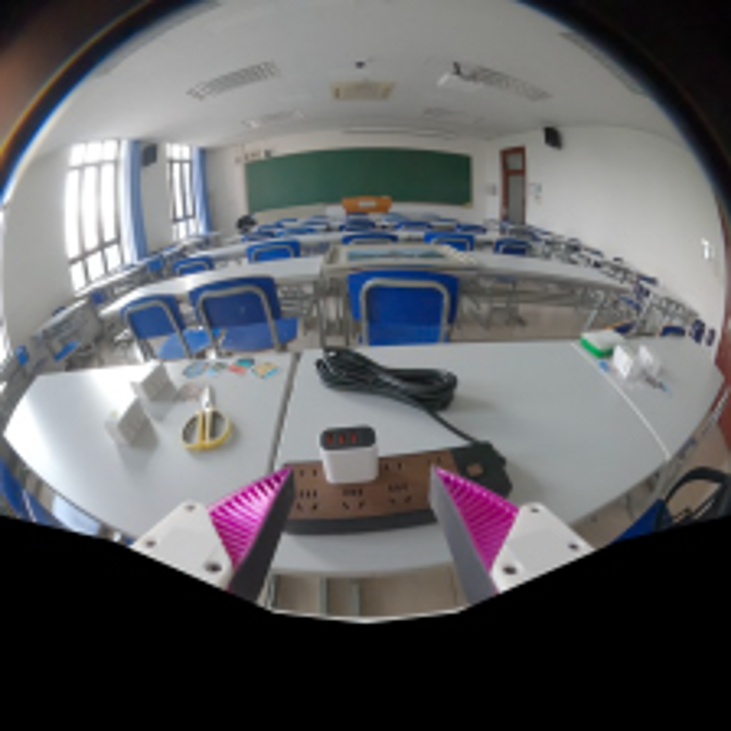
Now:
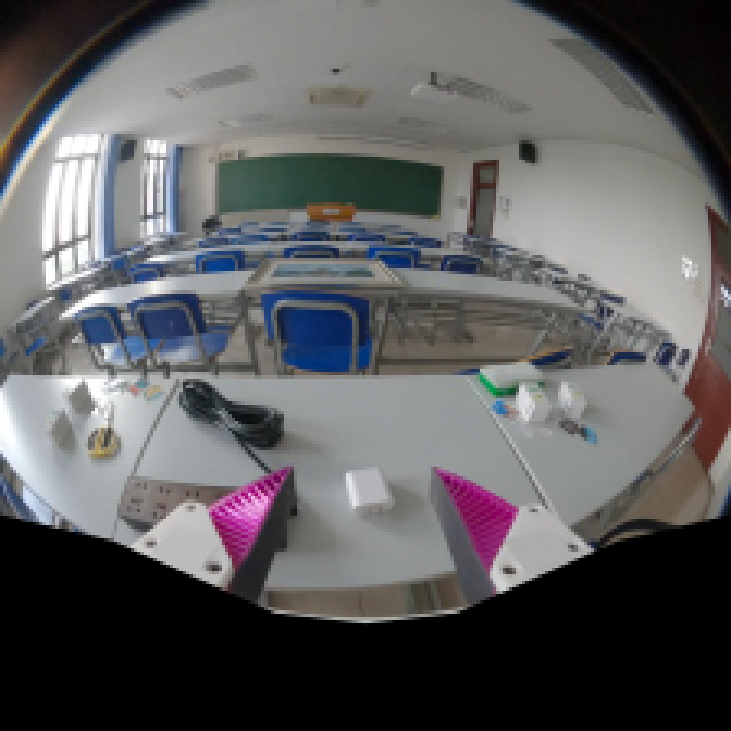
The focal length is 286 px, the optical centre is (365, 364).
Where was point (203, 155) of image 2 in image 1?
[229, 156]
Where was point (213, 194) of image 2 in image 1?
[243, 194]
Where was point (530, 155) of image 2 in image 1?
[555, 140]
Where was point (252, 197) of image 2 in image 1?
[285, 195]
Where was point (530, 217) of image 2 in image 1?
[562, 201]
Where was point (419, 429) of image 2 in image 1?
[558, 384]
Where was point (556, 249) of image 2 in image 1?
[590, 233]
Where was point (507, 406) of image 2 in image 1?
[609, 365]
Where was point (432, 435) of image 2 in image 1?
[570, 389]
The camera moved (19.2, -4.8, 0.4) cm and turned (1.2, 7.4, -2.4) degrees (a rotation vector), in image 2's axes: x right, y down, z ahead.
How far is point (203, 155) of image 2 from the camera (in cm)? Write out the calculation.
Same point in image 1: (229, 156)
Lens distortion: too large to triangulate
Estimated depth ~ 449.8 cm
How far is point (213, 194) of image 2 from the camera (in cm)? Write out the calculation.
Same point in image 1: (243, 194)
Lens distortion: too large to triangulate
Estimated depth ~ 516.2 cm
